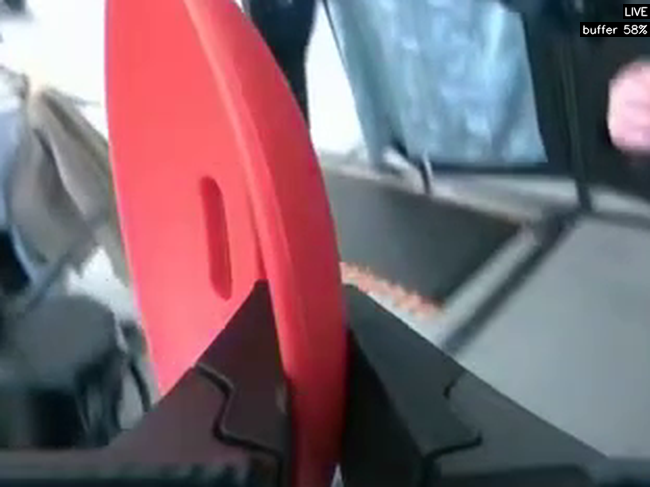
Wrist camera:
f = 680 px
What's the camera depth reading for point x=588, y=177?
2.37 metres

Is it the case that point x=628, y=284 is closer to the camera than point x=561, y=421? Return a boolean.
false

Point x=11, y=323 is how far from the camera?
0.33 metres

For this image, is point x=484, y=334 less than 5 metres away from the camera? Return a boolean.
true

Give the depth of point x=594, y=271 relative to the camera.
2.06 metres

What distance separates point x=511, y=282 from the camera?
2.13 metres

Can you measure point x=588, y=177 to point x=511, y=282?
0.52 metres

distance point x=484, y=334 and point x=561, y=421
0.36 metres

